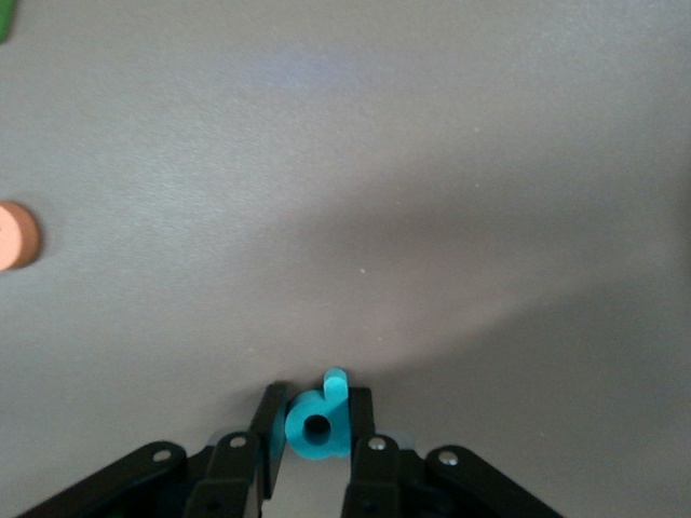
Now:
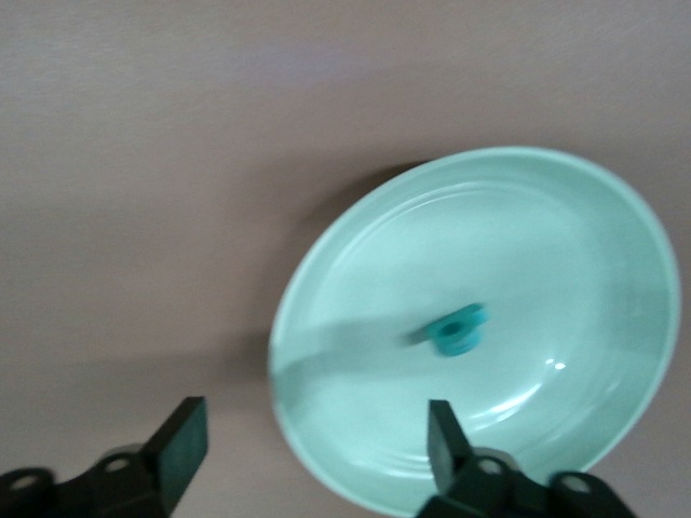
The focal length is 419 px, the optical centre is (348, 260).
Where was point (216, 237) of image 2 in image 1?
[649, 97]
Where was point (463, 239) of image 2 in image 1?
out of view
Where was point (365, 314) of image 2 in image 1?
out of view
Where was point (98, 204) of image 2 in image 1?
[489, 95]
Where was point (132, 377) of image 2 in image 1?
[554, 337]
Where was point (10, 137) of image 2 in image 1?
[379, 40]
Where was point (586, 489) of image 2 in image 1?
on the gripper
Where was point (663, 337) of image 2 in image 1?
out of view
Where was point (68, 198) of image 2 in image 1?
[451, 98]
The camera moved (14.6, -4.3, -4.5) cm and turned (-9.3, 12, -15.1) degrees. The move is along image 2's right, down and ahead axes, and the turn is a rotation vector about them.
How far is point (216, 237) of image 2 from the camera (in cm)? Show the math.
In image 1: (649, 97)
Lens distortion: small
Without the rotation = (649, 97) rotated by (9.3, -12, 15.1) degrees = (582, 111)
Shift in x = 582 - 216 = 366 px
Pixels from centre = 582 - 348 = 234 px
Depth = (focal length * move right - pixels from centre * move ahead) / shift = (419 * 14.6 - 234 * (-4.5)) / 366 = (6117.4 - (-1053)) / 366 = 7170.4 / 366 = 19.6 cm
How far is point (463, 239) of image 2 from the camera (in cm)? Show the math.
In image 1: out of view, so can't triangulate
Depth: about 20.0 cm
